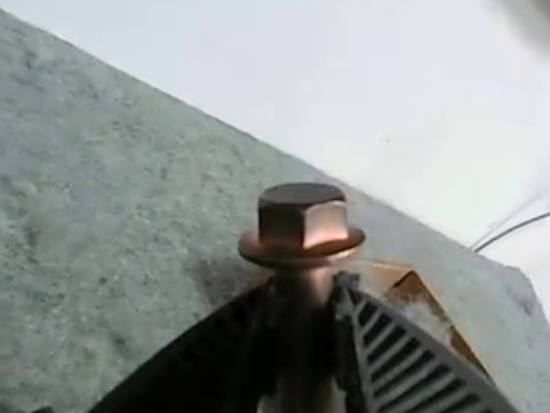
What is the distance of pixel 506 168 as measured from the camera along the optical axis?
697mm

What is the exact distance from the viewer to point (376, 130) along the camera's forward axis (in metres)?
0.603

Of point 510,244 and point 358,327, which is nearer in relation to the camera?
point 358,327

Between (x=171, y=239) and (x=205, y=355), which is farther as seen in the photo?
(x=171, y=239)

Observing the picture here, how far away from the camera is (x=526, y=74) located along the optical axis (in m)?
0.617

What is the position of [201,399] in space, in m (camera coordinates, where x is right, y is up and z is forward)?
(-0.010, -0.028, 0.100)

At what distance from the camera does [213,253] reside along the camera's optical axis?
0.400 meters

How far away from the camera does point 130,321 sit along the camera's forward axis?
31.4 cm

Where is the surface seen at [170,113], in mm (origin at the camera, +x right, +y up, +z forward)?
(-73, 66, 494)

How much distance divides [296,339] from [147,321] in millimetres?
214

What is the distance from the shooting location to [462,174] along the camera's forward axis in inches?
26.78

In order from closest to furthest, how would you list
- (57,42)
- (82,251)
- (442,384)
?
1. (442,384)
2. (82,251)
3. (57,42)

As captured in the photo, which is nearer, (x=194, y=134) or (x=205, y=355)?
(x=205, y=355)

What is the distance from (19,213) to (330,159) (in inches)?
13.25

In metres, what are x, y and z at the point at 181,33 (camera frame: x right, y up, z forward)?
(-0.064, 0.120, 0.484)

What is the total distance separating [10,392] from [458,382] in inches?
7.87

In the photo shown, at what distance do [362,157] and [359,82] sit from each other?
0.084m

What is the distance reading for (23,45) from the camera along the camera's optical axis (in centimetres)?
42.7

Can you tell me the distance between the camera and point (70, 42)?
0.467 metres

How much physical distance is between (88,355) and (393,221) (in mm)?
404

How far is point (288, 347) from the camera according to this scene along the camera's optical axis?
0.119m

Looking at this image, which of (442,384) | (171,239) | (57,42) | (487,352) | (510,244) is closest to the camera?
(442,384)

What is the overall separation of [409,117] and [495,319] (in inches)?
8.19
